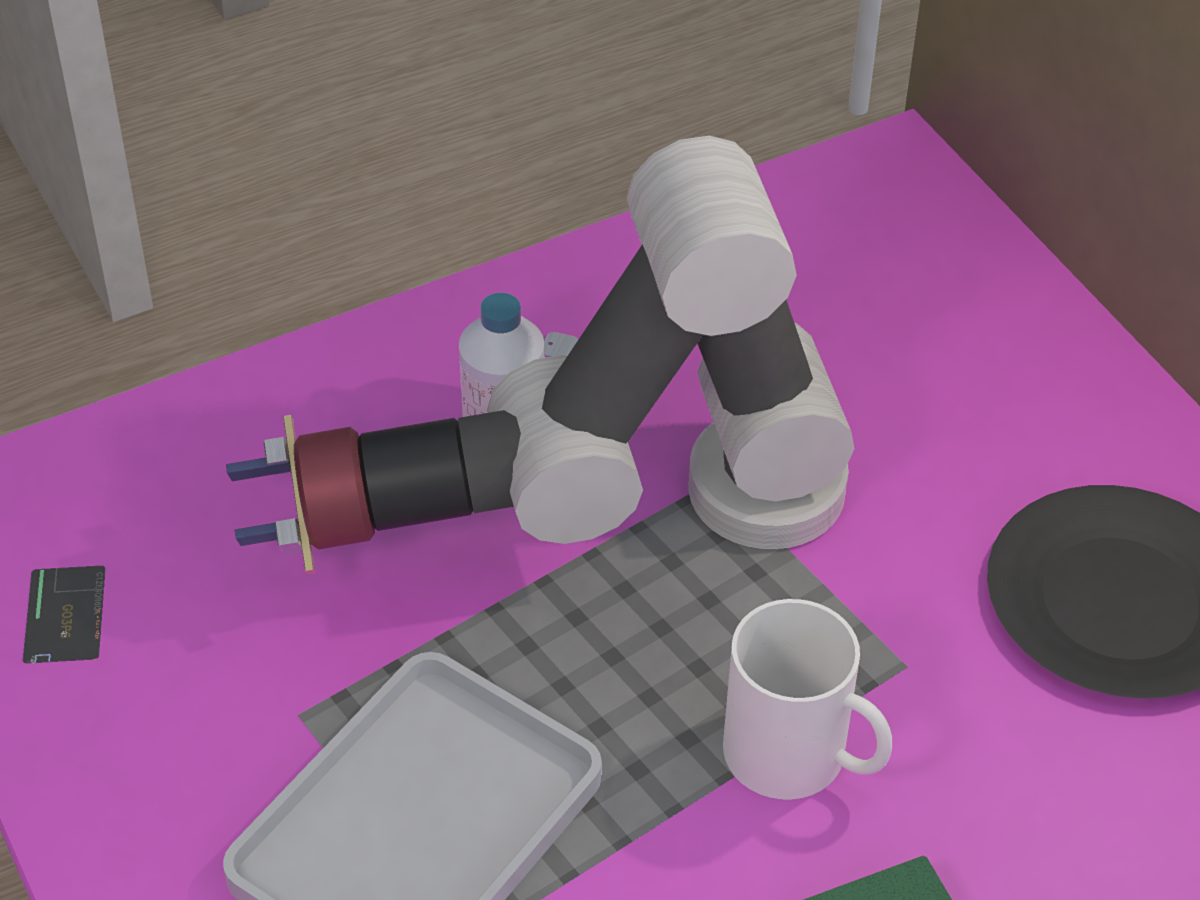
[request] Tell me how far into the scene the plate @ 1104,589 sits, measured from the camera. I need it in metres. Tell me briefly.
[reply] Estimated at 1.72m.
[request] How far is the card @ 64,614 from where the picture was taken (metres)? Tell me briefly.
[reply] Depth: 1.70m.
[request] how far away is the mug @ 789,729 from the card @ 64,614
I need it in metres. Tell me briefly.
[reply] 0.54m
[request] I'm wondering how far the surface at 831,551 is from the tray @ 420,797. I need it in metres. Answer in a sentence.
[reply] It's about 0.37m.
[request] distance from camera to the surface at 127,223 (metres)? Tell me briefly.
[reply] About 2.91m from the camera.
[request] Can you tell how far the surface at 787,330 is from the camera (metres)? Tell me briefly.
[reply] 1.62m, roughly.
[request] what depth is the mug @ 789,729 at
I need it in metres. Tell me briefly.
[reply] Estimated at 1.54m.
